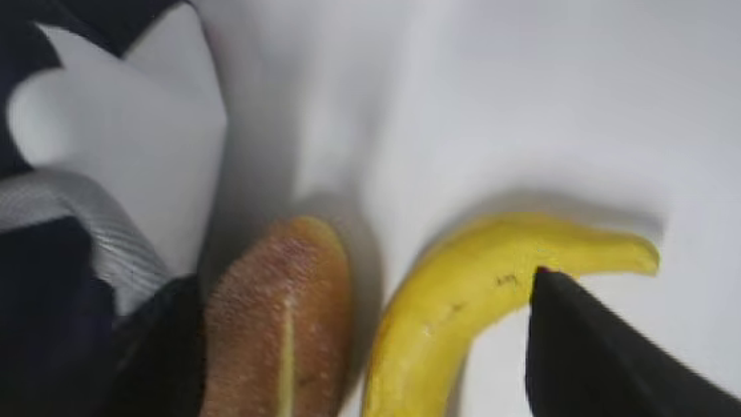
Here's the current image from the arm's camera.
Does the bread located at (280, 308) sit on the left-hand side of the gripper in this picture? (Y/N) Y
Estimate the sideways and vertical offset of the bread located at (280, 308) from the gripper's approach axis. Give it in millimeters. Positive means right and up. -29, -68
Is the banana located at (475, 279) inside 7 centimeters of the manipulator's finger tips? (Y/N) N
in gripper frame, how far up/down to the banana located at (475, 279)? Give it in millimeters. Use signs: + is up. -53
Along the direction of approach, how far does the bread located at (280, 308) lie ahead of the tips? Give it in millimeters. 102
